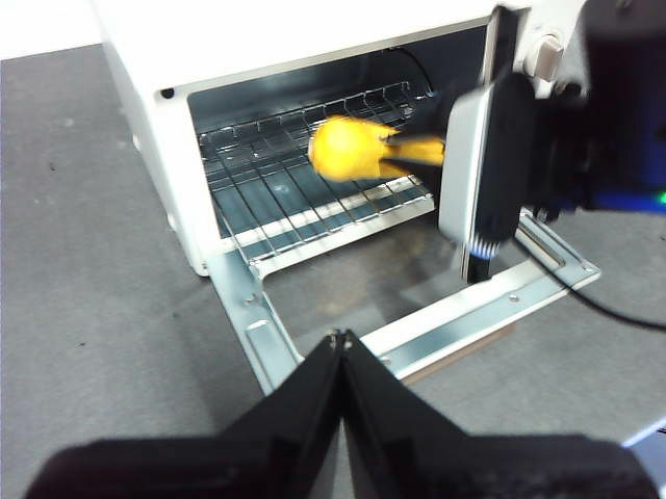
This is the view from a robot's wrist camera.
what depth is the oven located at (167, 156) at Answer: Roughly 11.7 inches.
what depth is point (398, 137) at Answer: Roughly 11.8 inches.
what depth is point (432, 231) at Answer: Roughly 18.8 inches.
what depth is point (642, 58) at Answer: Roughly 6.8 inches.
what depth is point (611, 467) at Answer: Roughly 2.0 inches.
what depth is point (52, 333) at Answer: Roughly 15.2 inches.
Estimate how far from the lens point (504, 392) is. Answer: Roughly 14.4 inches.
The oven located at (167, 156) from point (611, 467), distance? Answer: Roughly 11.6 inches.
